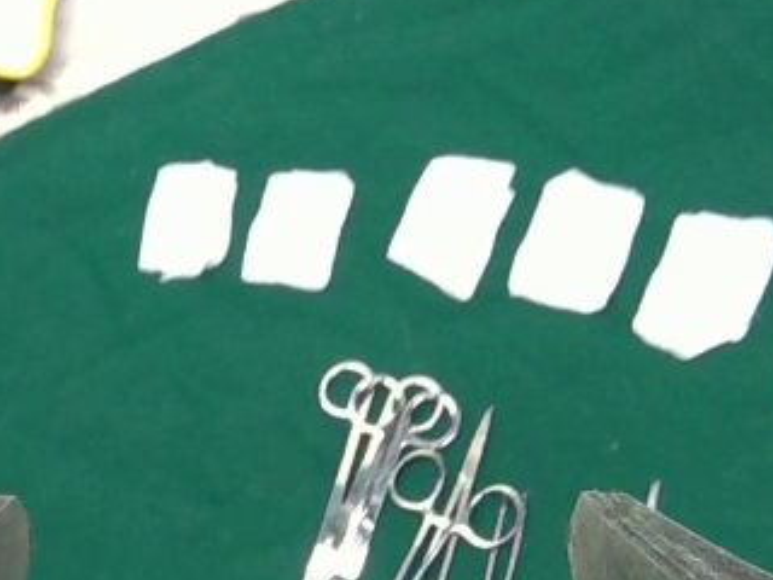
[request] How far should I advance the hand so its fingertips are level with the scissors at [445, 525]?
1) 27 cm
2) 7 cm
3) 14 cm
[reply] 3) 14 cm
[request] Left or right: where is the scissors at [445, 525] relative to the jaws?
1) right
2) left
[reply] 1) right
